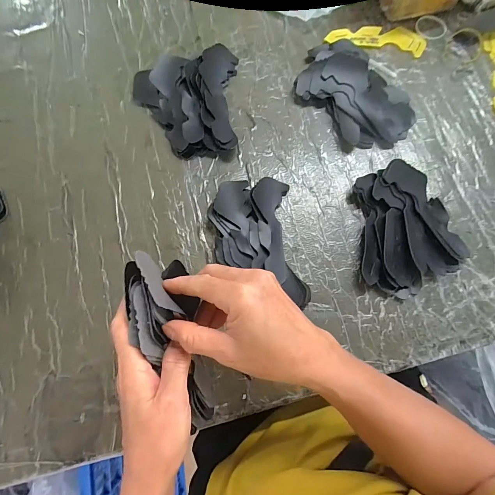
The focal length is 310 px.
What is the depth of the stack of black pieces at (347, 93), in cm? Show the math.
Edge pixels: (307, 51), (407, 136)
Actual size: about 18.3 cm
Size in pixels = sqrt((407 - 307)^2 + (136 - 51)^2) = 131 px
Distance = focal length * actual size / size in pixels = 310 * 18.3 / 131 = 43.3 cm
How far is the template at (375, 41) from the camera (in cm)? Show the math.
Edge pixels: (332, 30), (426, 47)
Actual size: about 14.6 cm
Size in pixels = sqrt((426 - 332)^2 + (47 - 30)^2) = 96 px
Distance = focal length * actual size / size in pixels = 310 * 14.6 / 96 = 47.1 cm
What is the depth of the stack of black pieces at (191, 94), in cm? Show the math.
Edge pixels: (217, 43), (217, 155)
Actual size: about 15.8 cm
Size in pixels = 155 - 43 = 112 px
Distance = focal length * actual size / size in pixels = 310 * 15.8 / 112 = 43.7 cm
